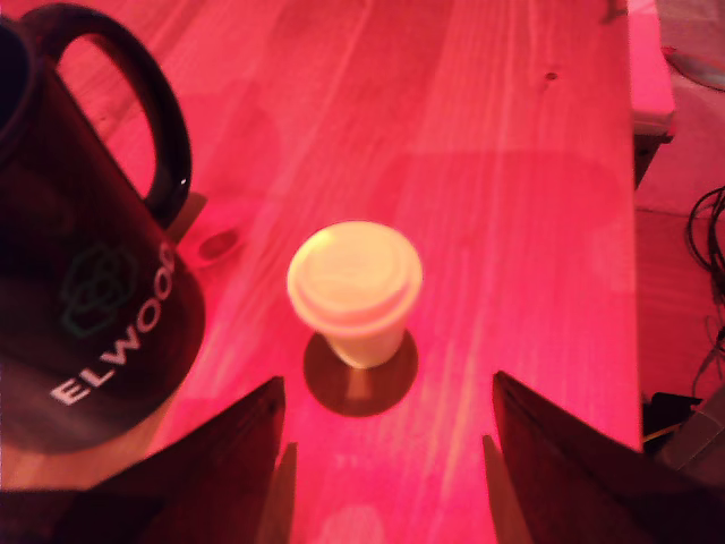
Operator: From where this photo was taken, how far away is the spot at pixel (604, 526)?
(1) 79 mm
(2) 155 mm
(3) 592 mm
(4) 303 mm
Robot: 1
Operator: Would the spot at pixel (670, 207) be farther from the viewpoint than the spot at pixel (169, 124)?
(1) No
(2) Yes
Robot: 2
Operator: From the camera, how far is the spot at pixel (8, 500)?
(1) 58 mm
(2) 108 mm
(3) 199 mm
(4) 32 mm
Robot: 1
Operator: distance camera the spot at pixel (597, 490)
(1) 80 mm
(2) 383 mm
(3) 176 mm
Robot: 1
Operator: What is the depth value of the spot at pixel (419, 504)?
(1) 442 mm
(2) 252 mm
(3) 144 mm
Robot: 3
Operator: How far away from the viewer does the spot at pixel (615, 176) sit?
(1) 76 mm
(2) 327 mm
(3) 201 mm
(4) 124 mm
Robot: 3
